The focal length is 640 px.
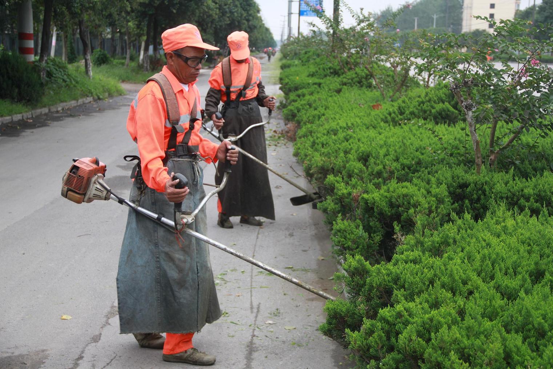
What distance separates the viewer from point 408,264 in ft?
10.6

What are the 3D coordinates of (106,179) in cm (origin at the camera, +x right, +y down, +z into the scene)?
(-242, -8, 918)

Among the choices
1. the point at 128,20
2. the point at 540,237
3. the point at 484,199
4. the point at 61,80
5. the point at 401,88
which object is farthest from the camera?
the point at 128,20

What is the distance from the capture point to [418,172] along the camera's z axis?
5.44 metres

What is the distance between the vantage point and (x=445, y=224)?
3916 millimetres

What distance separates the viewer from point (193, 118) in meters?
3.80

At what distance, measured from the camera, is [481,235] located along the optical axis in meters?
3.54

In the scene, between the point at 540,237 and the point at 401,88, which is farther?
the point at 401,88

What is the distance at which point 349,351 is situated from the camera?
4035mm

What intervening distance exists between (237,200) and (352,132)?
4.95 feet

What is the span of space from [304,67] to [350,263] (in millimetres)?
16300

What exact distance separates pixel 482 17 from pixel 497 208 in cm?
172

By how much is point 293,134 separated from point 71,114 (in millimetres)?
7455

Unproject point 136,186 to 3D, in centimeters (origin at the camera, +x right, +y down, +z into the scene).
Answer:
(-81, 1, 373)

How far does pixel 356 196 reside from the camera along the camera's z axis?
493 cm

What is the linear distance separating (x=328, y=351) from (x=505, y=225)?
1.37 meters

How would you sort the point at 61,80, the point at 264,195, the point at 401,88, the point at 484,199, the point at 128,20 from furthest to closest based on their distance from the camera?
the point at 128,20 > the point at 61,80 > the point at 401,88 > the point at 264,195 > the point at 484,199

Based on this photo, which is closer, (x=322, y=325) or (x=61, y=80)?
(x=322, y=325)

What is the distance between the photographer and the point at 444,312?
8.74 feet

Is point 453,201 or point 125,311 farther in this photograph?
point 453,201

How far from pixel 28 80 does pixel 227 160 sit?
1376 centimetres

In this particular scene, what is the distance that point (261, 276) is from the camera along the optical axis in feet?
18.3

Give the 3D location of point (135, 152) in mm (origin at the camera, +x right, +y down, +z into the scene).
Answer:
(-2569, -591, 11766)
